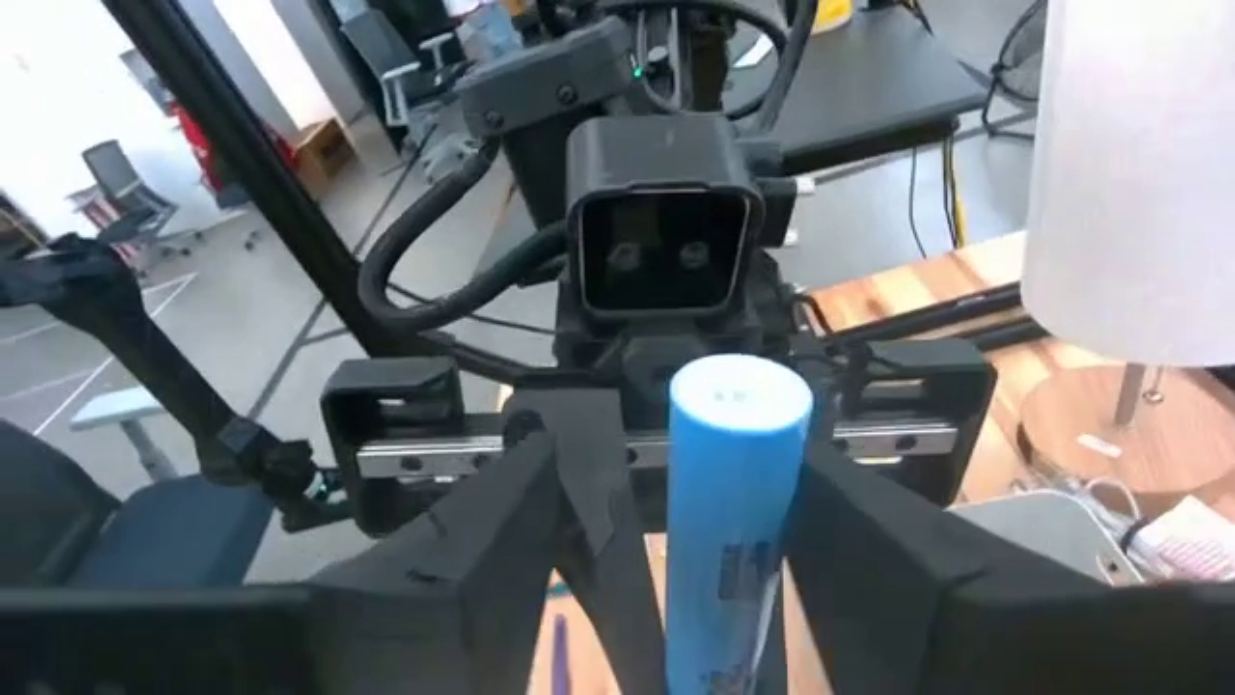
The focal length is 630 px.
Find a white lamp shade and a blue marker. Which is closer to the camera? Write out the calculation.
White lamp shade: at (1129, 250), depth ≈ 35.5 cm
Blue marker: at (740, 396), depth ≈ 7.8 cm
Comparison: 7.8 < 35.5
Closer: blue marker
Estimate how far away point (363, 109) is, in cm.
512.4
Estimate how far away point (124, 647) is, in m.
0.04
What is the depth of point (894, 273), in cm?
79.3
